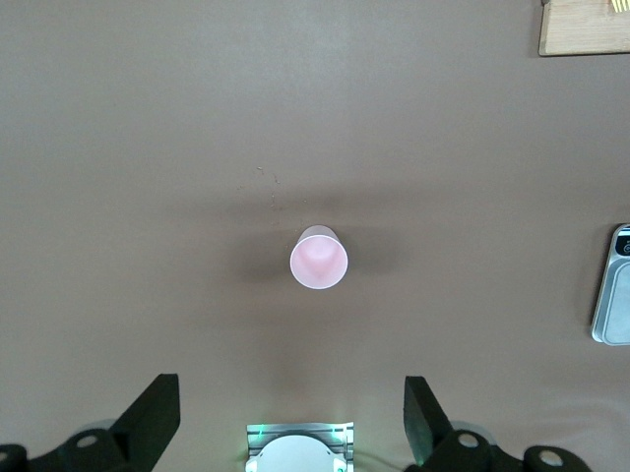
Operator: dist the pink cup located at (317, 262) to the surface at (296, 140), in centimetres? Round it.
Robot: Roughly 17 centimetres.
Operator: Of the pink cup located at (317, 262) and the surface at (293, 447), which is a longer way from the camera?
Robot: The surface at (293, 447).
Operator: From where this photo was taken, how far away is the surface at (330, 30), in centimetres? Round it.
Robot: Roughly 49 centimetres.
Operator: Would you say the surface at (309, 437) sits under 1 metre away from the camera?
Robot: Yes.
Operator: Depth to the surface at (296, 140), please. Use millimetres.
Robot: Roughly 530 millimetres.
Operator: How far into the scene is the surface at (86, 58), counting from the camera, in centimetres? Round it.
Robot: Roughly 49 centimetres.
